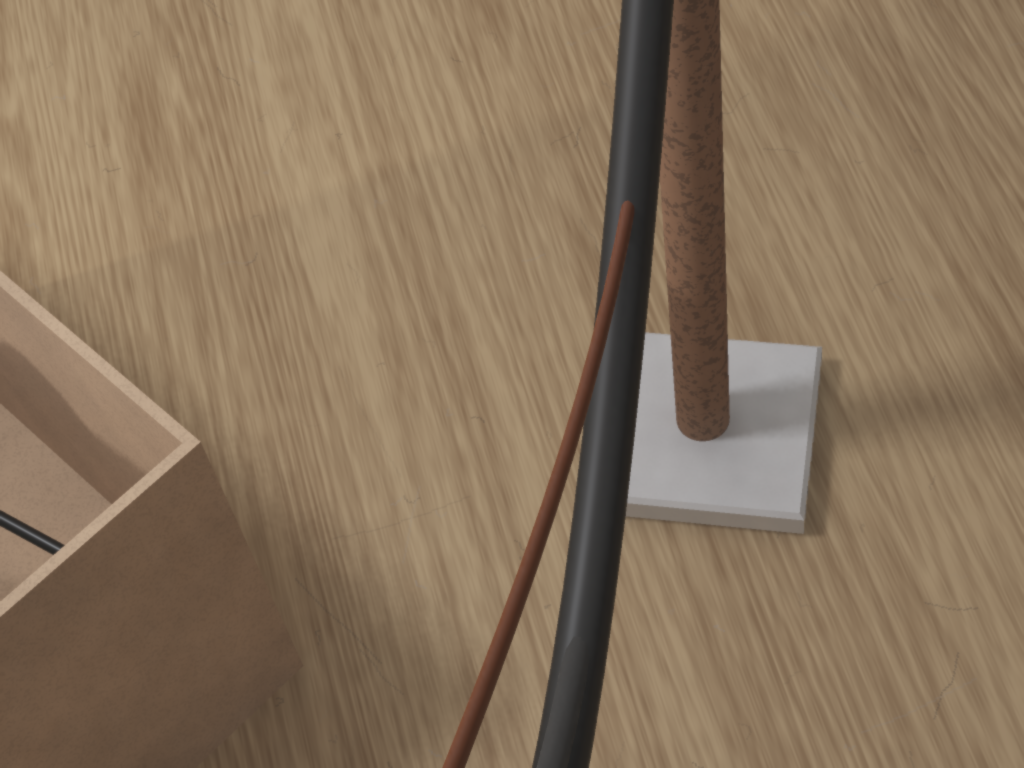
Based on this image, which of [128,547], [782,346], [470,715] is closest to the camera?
[470,715]

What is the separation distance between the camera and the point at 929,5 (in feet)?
3.03

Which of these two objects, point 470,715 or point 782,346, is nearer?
point 470,715

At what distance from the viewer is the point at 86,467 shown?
2.616 feet

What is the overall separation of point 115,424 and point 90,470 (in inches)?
4.49

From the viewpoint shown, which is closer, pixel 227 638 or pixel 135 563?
pixel 135 563

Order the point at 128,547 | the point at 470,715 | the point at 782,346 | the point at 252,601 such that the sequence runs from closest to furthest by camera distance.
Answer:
the point at 470,715 → the point at 128,547 → the point at 252,601 → the point at 782,346

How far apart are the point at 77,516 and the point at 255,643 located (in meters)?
0.13

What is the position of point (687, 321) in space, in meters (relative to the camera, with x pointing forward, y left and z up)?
(0.717, -0.065, 0.023)

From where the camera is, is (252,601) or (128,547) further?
(252,601)

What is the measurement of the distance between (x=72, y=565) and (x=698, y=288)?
243 millimetres

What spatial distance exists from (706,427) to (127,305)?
10.92 inches

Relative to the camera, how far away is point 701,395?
757 mm

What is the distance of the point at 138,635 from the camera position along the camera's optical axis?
663 mm

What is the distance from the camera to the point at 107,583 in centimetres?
63.1

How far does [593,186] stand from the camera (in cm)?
88.5

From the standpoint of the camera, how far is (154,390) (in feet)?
2.78

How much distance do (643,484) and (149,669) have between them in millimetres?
215

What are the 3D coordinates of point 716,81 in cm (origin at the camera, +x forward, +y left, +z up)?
(61.4, -6.5, 9.7)

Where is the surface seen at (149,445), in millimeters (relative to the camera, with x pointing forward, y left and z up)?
(668, 126, -21)

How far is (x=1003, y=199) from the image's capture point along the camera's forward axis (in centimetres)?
85.6

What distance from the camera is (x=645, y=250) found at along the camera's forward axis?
0.51 m
